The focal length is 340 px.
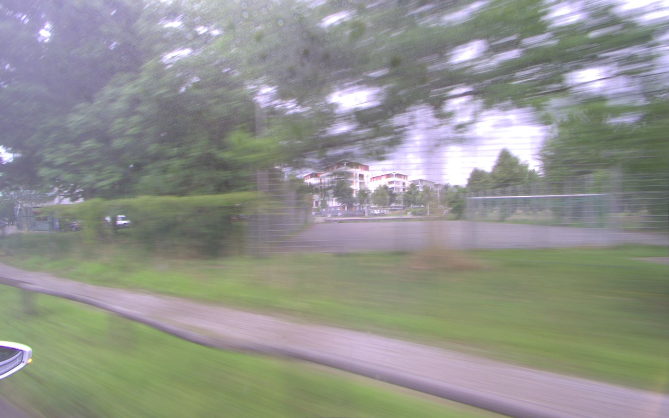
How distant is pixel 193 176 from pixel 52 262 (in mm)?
4855

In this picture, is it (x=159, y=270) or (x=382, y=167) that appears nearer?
(x=159, y=270)

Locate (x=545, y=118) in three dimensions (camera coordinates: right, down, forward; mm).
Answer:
(3279, -1448, 5330)

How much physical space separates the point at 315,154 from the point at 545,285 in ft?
20.4

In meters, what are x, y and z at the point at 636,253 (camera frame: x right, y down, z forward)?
(9.82, 1.18, 11.14)

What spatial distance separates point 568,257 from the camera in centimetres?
1063

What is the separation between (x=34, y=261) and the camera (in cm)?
1055

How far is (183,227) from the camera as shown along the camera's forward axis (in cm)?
1147

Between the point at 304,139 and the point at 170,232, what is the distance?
651 centimetres

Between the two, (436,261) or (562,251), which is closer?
(436,261)

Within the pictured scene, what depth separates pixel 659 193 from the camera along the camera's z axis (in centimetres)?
2056

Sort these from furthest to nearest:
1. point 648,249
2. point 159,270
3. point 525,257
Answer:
point 648,249, point 525,257, point 159,270

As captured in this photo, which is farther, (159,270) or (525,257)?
(525,257)

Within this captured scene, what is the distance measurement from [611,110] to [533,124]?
122cm

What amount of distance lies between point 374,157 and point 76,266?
938 cm

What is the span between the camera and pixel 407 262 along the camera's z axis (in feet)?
34.3

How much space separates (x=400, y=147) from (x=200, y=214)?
6.94m

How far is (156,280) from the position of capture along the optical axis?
22.7 ft

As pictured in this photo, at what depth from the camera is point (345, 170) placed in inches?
341

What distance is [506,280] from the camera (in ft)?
23.2

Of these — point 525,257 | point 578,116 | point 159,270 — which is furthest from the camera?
point 525,257

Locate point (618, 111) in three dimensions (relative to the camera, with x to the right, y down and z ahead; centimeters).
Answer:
(456, -161, 550)

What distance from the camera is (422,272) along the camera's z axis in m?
7.61
